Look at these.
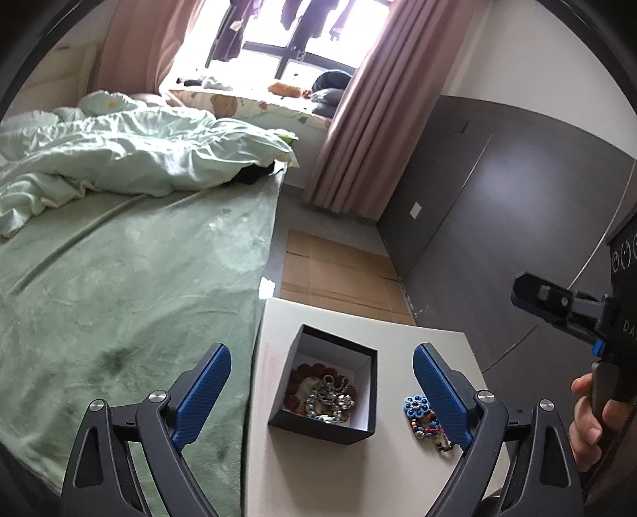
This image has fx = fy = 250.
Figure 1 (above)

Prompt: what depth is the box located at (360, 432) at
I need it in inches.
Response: 8.0 inches.

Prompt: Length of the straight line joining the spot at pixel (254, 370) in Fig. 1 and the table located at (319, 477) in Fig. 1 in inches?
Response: 5.9 inches.

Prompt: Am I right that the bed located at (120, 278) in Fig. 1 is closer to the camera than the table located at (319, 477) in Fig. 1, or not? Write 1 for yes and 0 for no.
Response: 0

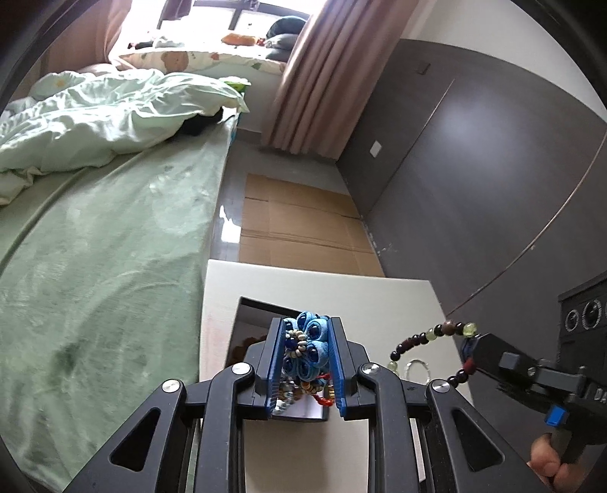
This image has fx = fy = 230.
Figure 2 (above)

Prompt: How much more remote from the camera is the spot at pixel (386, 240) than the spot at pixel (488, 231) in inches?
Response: 20.2 inches.

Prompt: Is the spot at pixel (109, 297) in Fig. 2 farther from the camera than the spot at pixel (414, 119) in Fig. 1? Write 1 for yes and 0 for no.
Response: 0

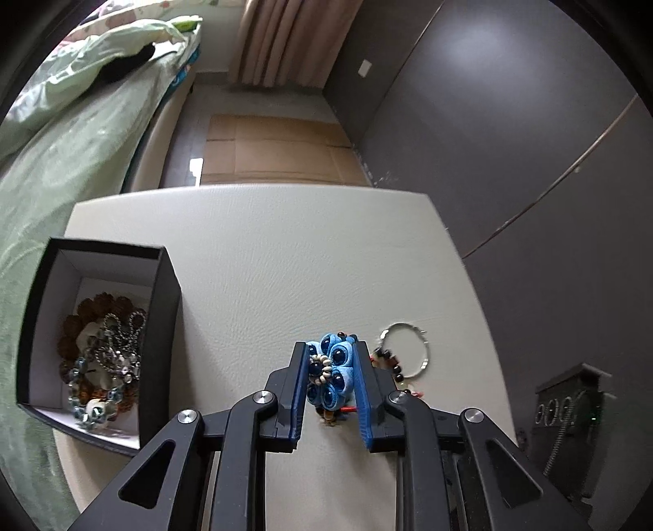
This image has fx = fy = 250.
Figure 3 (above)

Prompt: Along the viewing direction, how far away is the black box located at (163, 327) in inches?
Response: 4.9 inches.

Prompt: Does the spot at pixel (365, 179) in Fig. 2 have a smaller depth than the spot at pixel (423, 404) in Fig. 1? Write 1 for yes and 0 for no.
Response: 0

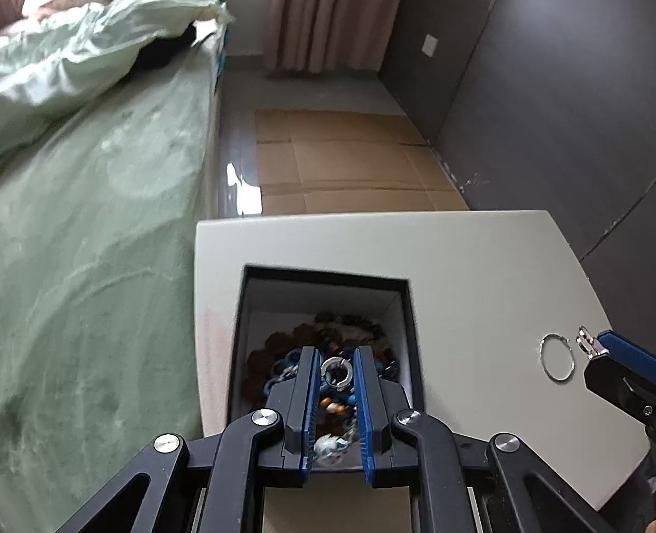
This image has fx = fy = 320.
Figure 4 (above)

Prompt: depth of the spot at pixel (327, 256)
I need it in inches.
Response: 10.4 inches.

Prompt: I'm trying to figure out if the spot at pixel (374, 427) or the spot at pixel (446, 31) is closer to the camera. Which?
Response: The spot at pixel (374, 427).

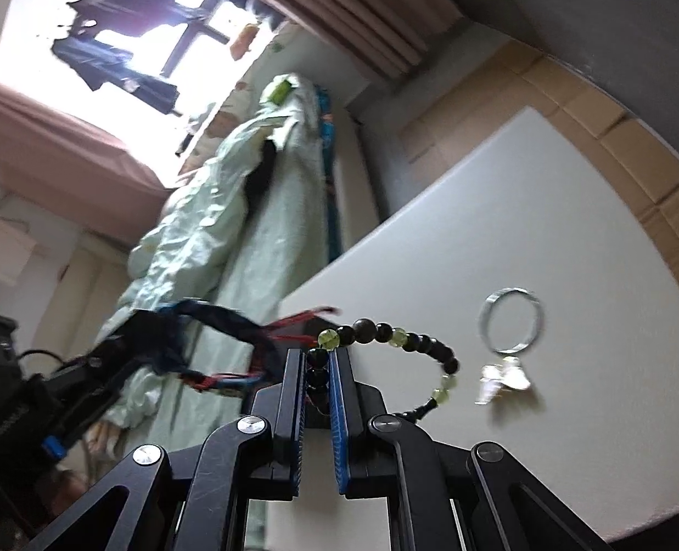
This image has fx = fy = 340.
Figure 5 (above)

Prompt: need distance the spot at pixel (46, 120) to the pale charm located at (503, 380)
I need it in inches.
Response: 91.6 inches.

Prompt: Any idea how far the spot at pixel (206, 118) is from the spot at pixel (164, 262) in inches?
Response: 45.8 inches.

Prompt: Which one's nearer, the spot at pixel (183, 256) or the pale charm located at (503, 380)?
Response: The pale charm located at (503, 380).

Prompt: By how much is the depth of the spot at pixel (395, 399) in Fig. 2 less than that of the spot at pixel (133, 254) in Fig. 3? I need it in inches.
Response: 2.0 inches.

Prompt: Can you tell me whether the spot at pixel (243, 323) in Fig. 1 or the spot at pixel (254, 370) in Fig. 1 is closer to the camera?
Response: The spot at pixel (254, 370) in Fig. 1.

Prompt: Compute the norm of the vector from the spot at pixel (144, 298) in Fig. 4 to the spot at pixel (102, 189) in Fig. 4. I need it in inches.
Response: 6.0 inches.

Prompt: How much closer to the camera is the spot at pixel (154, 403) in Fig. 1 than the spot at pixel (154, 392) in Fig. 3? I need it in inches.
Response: 1.6 inches.

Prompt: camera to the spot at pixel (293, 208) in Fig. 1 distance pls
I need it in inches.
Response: 63.0 inches.

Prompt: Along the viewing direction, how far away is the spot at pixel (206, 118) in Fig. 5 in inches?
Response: 73.0 inches.

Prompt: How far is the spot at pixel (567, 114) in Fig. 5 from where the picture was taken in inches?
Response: 26.6 inches.

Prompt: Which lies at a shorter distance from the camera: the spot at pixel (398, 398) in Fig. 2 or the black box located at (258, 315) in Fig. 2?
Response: The spot at pixel (398, 398) in Fig. 2.

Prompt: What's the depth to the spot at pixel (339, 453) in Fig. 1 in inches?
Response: 8.8 inches.

